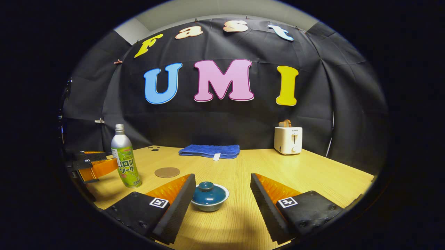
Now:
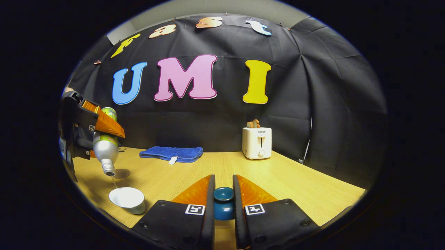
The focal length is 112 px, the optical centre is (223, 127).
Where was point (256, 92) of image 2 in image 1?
[286, 95]
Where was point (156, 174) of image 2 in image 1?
[207, 169]
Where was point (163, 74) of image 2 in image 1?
[202, 76]
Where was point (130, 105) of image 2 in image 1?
[165, 104]
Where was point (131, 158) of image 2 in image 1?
[171, 156]
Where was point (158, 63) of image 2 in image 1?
[195, 65]
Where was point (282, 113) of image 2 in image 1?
[309, 114]
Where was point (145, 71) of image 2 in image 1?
[181, 72]
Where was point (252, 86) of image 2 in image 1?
[283, 90]
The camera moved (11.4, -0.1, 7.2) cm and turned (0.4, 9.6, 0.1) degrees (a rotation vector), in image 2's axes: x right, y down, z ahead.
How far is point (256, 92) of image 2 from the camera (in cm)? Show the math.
Same point in image 1: (286, 95)
Lens distortion: too large to triangulate
Depth ≈ 60.0 cm
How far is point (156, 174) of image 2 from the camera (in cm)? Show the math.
Same point in image 1: (207, 169)
Lens distortion: too large to triangulate
Depth ≈ 32.1 cm
